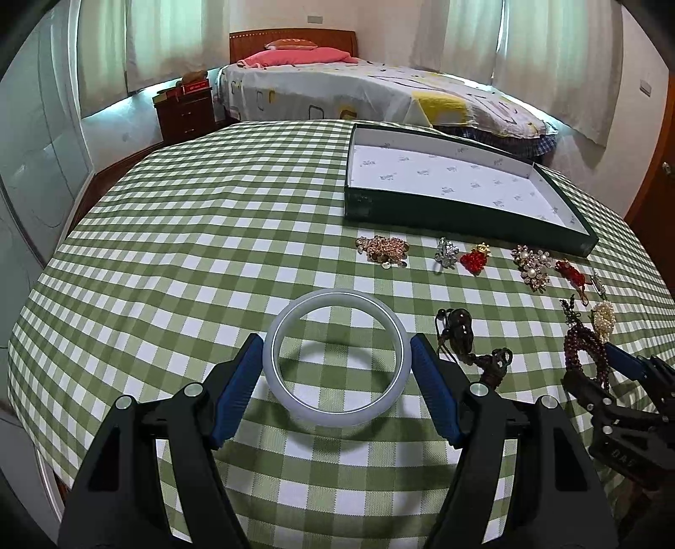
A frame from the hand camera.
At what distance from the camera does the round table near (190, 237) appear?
Approx. 22 cm.
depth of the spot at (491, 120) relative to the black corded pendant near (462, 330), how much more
Approx. 52 cm.
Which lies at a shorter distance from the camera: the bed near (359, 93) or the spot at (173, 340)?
The spot at (173, 340).
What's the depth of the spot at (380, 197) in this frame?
Approx. 21 cm.
